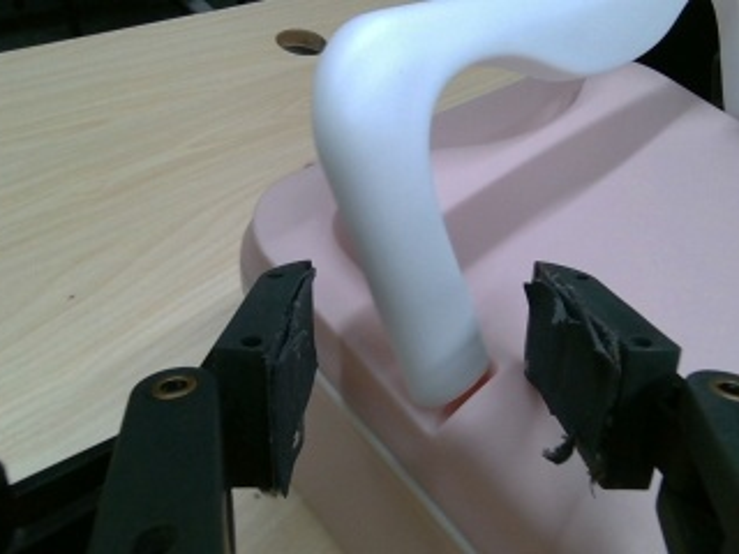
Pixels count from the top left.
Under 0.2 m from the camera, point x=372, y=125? Yes.
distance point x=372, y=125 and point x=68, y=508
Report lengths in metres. ~0.075 m
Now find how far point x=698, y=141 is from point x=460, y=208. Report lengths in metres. They're about 0.115 m apart.
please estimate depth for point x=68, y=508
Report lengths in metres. The depth is 0.065 m.
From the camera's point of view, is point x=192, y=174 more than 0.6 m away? No.
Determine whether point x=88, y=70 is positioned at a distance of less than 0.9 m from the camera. Yes.
